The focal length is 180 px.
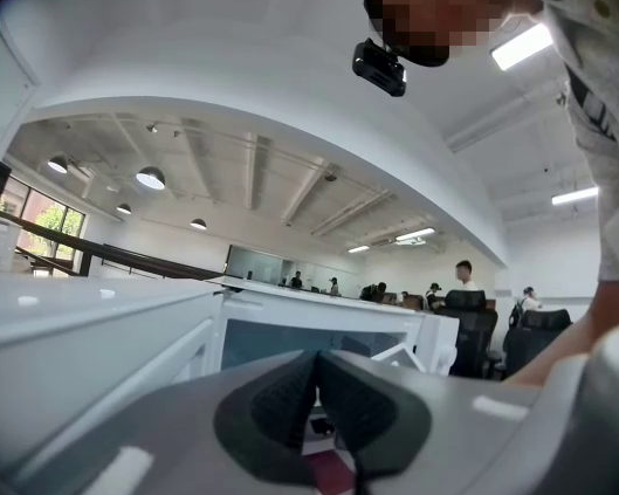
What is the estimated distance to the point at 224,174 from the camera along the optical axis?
3.953 m

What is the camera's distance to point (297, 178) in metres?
3.883

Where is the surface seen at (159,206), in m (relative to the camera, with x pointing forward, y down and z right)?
(4.248, -1.280, -4.361)

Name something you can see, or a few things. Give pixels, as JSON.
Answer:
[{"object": "open door", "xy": [73, 351]}]

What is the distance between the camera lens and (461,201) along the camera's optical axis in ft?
6.504

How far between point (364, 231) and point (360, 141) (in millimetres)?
3975

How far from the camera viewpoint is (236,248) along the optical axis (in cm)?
500.7

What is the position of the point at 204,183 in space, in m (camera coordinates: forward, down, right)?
(3.973, -1.653, -2.626)

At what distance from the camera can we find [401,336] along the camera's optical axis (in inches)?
10.12

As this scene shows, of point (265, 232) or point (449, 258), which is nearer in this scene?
point (449, 258)

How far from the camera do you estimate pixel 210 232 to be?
4.732m

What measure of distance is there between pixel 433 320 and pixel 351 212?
14.052ft

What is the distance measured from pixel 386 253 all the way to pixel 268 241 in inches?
146.24

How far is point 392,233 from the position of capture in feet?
15.024

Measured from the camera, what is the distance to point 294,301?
0.185m

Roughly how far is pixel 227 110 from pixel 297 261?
14.746ft

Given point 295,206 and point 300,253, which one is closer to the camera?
point 295,206

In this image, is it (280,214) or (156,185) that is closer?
(156,185)
